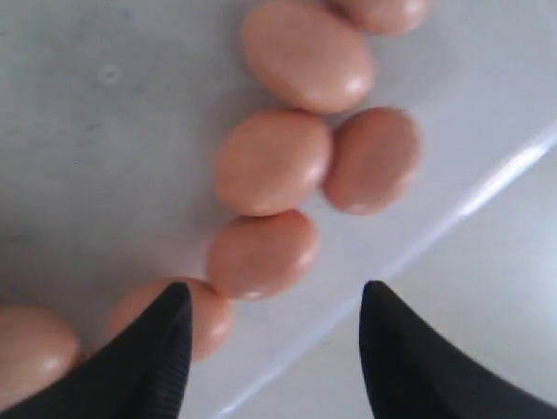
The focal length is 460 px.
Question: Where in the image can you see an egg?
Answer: (262, 253)

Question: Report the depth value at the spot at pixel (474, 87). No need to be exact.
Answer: About 10 inches.

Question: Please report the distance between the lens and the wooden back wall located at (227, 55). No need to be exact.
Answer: Wooden back wall not visible.

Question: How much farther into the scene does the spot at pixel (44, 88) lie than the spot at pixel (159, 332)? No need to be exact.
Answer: About 4 inches.

